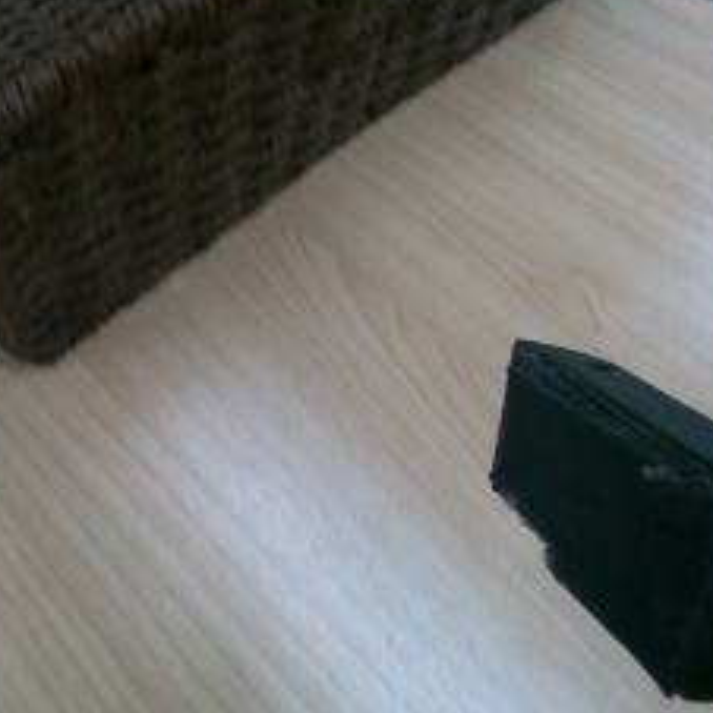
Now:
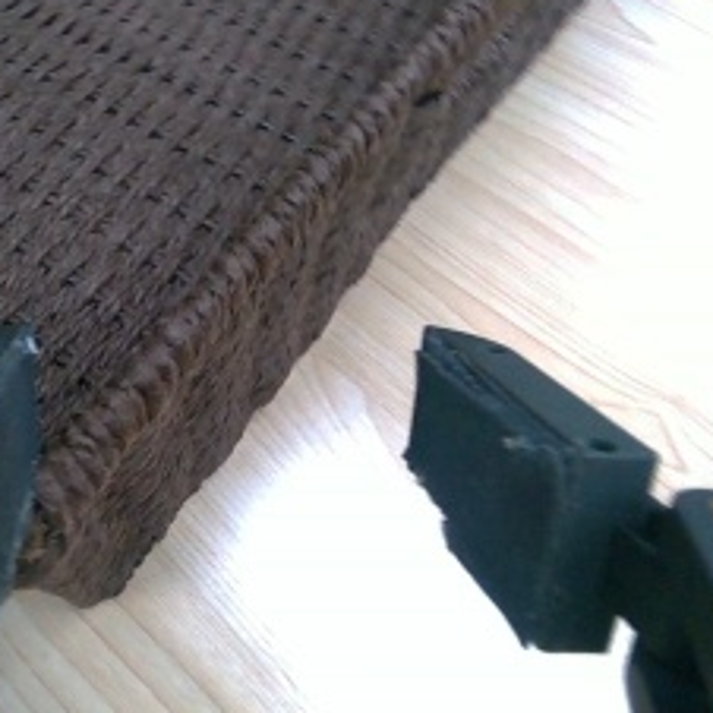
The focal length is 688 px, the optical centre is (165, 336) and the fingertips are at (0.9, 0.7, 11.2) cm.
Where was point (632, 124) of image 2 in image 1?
[622, 93]
